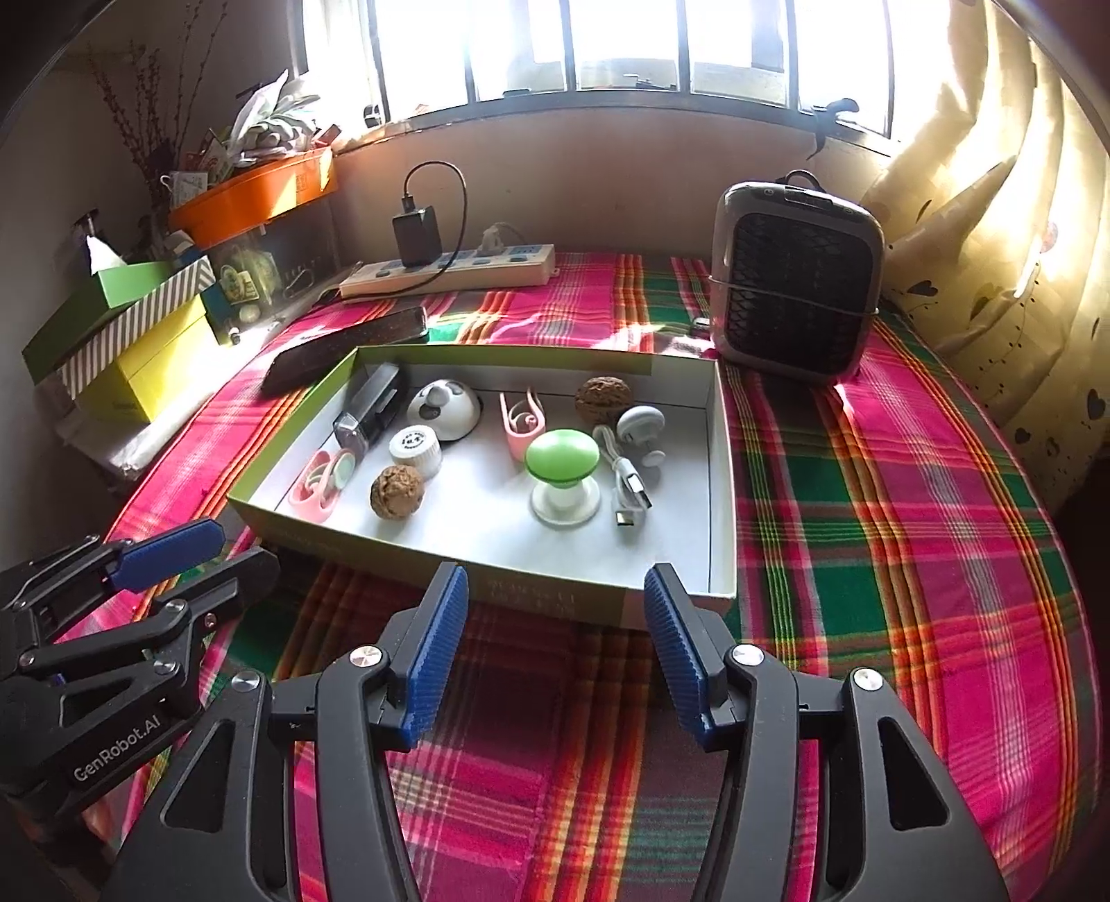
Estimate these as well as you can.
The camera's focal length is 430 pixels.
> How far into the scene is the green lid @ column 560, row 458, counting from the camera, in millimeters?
About 181mm
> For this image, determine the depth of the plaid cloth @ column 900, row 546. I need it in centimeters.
About 16.3cm
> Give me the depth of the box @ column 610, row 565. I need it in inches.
About 7.0in
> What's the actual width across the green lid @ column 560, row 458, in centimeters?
About 3.0cm
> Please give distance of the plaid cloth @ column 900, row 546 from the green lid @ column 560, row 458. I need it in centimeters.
About 18.1cm
